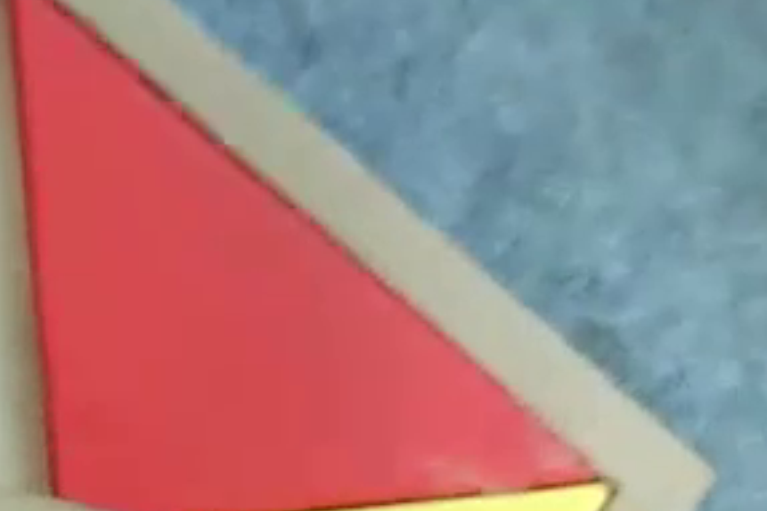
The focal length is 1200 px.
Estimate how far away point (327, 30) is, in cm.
16.2
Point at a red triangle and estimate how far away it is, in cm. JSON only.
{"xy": [233, 373], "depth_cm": 14.6}
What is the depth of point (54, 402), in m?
0.142
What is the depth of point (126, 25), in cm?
14.8
